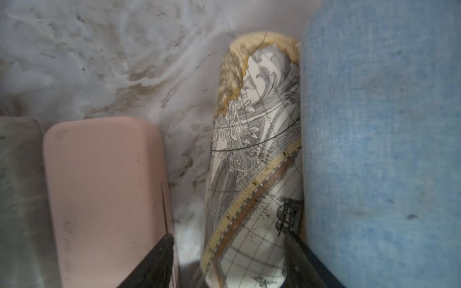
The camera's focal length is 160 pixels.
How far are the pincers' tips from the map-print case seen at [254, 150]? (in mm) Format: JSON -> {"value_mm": 53}
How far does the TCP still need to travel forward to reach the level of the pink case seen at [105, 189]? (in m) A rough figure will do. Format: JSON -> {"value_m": 0.02}
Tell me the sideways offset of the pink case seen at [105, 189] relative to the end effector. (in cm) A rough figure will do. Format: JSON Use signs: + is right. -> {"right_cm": -8}
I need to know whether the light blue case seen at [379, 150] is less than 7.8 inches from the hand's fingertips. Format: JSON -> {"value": true}
